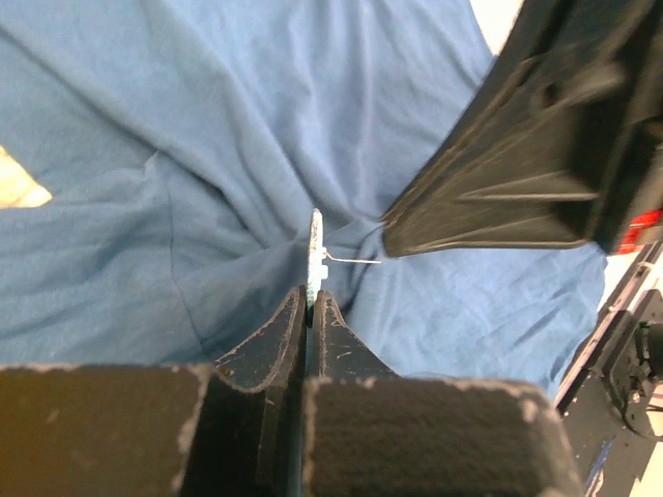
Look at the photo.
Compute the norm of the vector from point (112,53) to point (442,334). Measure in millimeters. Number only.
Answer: 260
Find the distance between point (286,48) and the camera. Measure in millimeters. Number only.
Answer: 261
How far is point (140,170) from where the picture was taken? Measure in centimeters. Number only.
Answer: 19.9
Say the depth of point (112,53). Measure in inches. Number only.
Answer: 7.8
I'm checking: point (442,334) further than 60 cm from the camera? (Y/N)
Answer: N
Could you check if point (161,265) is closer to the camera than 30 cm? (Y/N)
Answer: Y
